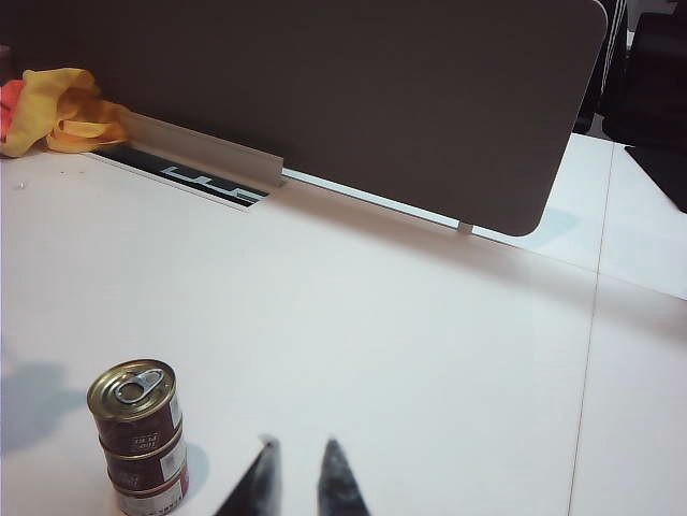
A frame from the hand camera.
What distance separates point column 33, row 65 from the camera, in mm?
about 1000 millimeters

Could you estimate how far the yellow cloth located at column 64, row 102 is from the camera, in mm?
about 899 millimeters

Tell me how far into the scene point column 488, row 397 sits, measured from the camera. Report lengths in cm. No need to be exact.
about 49 centimeters

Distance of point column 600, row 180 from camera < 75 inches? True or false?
true

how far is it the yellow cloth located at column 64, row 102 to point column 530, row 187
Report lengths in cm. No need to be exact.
about 83 centimeters

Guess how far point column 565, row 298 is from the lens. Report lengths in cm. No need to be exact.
about 65 centimeters

